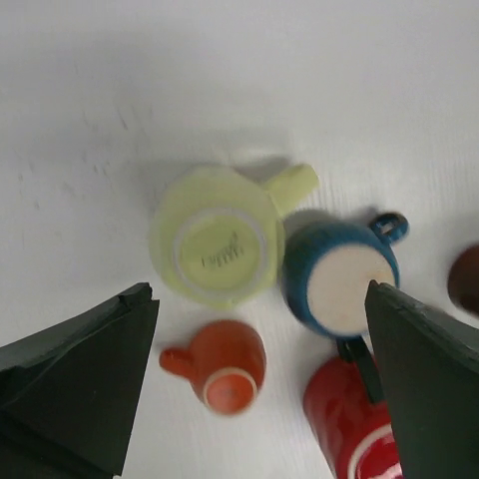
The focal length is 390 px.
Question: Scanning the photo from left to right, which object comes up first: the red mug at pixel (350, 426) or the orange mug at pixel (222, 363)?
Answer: The orange mug.

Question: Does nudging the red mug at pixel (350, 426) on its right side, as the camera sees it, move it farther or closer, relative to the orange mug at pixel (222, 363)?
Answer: Closer.

